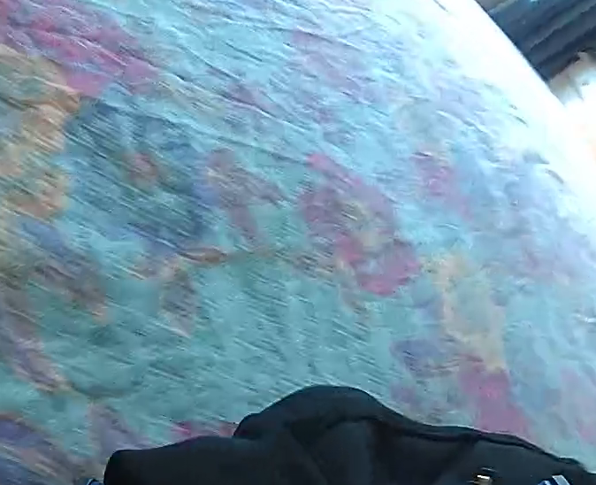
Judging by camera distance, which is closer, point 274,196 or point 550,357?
point 274,196

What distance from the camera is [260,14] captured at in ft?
0.959

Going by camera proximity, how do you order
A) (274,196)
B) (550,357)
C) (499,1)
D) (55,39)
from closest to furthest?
1. (55,39)
2. (274,196)
3. (550,357)
4. (499,1)

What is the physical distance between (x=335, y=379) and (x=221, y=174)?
0.082m

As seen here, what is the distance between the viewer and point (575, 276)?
53.5 cm

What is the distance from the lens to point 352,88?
32.6 cm

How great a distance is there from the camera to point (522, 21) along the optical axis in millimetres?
2694

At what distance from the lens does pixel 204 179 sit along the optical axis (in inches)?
7.30

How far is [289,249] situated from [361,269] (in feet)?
0.136

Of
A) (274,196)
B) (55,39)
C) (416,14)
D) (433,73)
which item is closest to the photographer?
(55,39)

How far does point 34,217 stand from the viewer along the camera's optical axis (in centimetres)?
13.0

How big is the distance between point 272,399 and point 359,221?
4.39 inches

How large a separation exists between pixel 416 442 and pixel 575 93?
3065 mm

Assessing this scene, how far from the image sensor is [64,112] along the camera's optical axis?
15.5 centimetres

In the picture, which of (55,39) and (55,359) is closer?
(55,359)

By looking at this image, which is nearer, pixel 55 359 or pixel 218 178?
pixel 55 359

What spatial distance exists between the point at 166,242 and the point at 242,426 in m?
0.058

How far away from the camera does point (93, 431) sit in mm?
112

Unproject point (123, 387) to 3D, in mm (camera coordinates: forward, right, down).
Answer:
(123, -43, 34)

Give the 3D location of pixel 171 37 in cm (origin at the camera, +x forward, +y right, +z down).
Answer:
(21.7, -5.4, -8.9)

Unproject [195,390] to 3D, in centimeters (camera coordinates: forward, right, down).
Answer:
(13.8, -2.7, 3.9)

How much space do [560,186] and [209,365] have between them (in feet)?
2.375

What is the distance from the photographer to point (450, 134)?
43.0 centimetres
